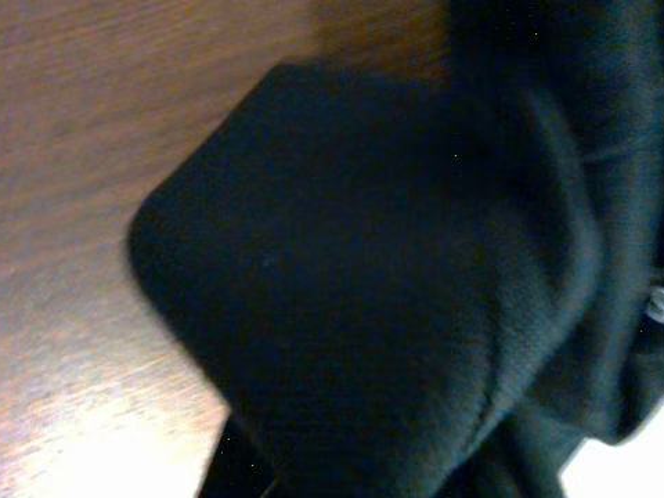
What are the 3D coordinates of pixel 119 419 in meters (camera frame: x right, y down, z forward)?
(-0.077, 0.062, 0.169)

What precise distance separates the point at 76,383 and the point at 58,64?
104 mm

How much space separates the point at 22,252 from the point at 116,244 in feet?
0.087

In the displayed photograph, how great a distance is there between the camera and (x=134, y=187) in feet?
0.476

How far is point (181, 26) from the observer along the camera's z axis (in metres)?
0.135

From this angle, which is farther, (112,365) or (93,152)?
(112,365)

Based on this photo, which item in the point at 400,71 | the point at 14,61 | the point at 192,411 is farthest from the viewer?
the point at 192,411

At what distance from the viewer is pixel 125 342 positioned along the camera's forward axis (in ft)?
0.525

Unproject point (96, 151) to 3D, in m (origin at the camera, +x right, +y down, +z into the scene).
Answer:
(-0.071, -0.029, 0.140)

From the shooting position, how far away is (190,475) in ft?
0.602

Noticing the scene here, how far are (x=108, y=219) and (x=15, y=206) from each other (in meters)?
0.025

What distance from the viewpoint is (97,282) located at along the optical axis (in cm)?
15.2

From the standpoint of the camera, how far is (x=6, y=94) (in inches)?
5.12

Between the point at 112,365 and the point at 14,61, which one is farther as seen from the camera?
the point at 112,365

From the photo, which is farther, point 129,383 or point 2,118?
point 129,383

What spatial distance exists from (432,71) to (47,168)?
0.126m

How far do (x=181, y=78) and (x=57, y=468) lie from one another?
145mm

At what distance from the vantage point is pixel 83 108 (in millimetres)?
135

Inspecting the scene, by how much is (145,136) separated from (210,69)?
28 millimetres

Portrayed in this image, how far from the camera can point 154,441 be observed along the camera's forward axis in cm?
17.5

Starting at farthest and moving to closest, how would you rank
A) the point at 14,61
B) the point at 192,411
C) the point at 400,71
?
the point at 192,411
the point at 400,71
the point at 14,61

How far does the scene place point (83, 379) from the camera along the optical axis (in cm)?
16.1

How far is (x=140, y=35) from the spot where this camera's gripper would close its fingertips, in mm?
119

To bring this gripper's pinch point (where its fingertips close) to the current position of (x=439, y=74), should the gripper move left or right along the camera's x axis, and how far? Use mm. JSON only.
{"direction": "right", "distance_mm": 32}

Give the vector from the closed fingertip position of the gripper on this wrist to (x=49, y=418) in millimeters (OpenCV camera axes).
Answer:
(-104, 25, 67)

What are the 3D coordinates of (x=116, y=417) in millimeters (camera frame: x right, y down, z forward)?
(-78, 61, 168)

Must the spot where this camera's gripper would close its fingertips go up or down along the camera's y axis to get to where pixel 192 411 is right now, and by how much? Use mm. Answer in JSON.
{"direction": "down", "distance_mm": 28}
